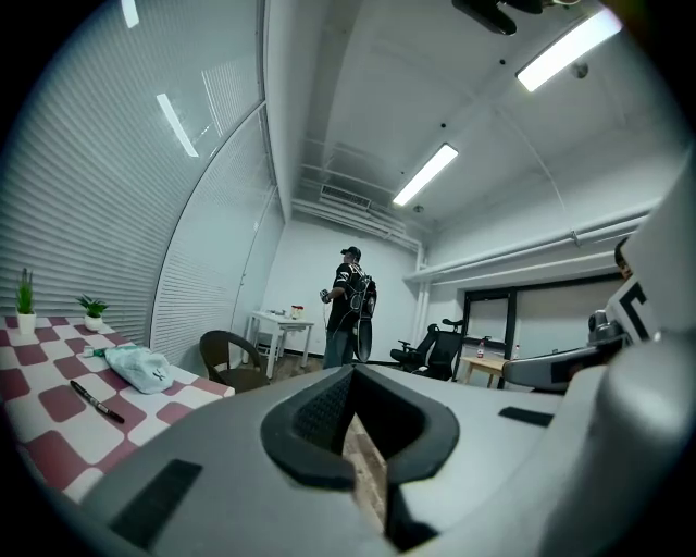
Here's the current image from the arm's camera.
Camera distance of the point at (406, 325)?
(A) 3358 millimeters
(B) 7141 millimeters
(A) 3358 millimeters
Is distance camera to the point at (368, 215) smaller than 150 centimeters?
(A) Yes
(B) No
(B) No
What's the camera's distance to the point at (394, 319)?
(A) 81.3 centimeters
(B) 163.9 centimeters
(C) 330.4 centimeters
(C) 330.4 centimeters
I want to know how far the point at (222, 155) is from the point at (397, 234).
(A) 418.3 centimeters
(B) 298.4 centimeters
(B) 298.4 centimeters
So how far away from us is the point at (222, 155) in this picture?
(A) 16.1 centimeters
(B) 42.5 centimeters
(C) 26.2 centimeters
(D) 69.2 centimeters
(D) 69.2 centimeters
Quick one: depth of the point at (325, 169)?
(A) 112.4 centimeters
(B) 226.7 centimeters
(B) 226.7 centimeters
